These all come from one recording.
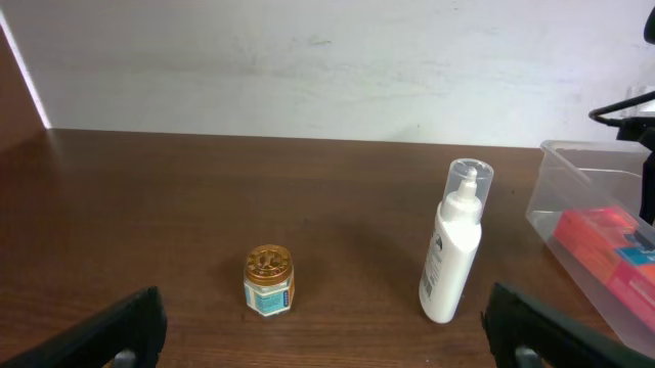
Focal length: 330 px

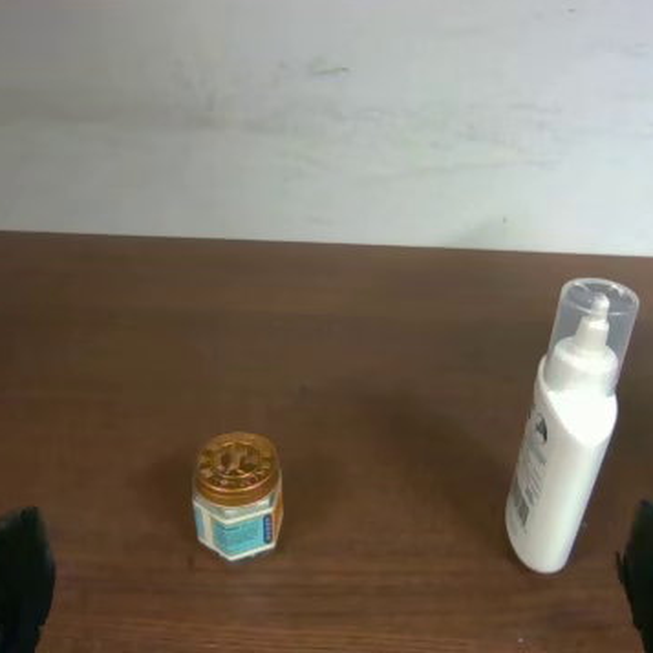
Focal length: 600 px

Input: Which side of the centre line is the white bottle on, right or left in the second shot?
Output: right
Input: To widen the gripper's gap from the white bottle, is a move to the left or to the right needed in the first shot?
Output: left
